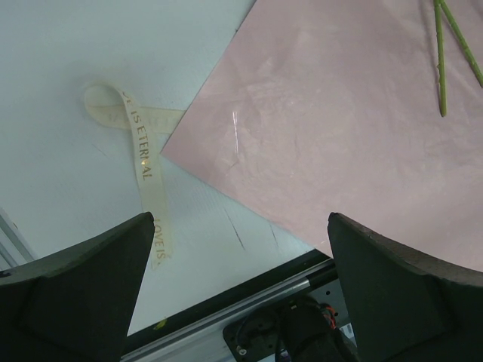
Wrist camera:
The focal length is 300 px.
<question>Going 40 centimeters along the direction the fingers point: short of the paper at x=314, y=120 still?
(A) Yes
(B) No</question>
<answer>B</answer>
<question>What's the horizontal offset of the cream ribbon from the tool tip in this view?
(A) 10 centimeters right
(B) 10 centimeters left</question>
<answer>B</answer>
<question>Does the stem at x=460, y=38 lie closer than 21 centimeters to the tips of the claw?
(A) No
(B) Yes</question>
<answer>A</answer>
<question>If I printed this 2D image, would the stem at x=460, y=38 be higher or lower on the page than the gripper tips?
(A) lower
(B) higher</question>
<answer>B</answer>
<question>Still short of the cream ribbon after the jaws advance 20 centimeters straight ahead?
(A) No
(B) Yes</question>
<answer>A</answer>
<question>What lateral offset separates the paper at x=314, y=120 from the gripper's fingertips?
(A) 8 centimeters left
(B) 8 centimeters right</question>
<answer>B</answer>
